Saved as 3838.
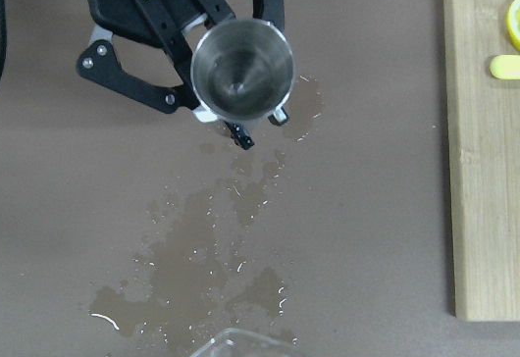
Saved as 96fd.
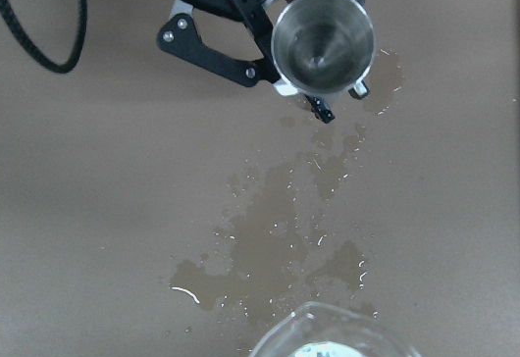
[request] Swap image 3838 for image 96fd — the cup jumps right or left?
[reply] right
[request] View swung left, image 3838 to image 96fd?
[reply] yes
